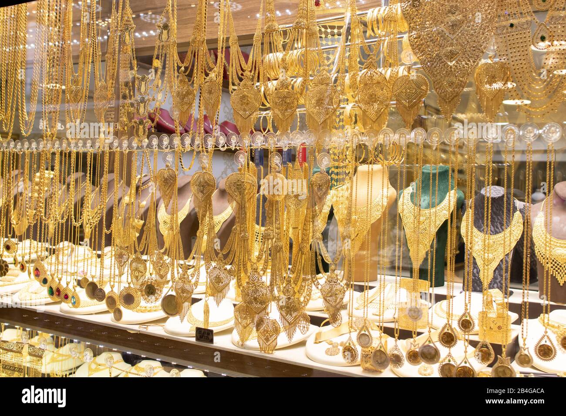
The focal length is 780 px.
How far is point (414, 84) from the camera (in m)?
1.68
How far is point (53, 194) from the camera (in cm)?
242.5
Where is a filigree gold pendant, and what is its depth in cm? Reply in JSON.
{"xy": [373, 96], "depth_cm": 173.6}
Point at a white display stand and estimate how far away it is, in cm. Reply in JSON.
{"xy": [443, 353], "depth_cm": 170.2}
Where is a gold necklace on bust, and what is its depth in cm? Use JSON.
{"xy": [490, 245], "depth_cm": 176.4}
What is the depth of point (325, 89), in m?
1.79
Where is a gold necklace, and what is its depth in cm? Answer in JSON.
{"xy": [423, 223], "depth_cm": 182.3}
